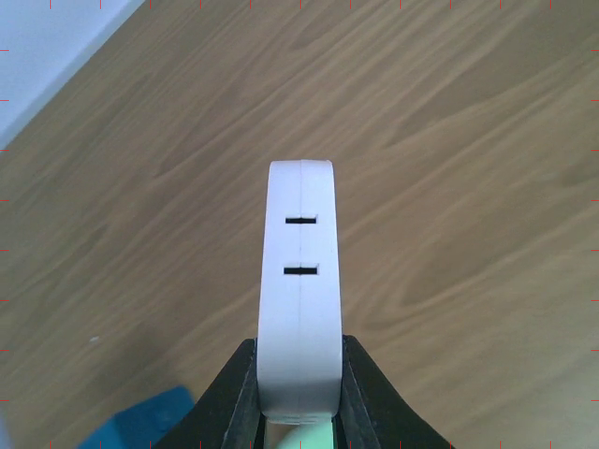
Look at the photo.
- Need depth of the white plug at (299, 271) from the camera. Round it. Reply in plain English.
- Looks like 8 cm.
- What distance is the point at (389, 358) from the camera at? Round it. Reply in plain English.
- It's 19 cm away.
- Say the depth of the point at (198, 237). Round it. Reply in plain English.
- Around 24 cm.
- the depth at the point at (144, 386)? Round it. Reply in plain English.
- Close to 24 cm.
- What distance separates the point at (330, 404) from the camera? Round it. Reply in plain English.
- Depth: 8 cm.
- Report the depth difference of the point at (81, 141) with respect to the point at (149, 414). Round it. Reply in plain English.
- The point at (81, 141) sits 9 cm further back.
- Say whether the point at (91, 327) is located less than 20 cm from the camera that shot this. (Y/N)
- N.
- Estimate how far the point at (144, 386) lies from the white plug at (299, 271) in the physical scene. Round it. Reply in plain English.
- Roughly 21 cm.
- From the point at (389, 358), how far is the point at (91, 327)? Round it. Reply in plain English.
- Around 20 cm.
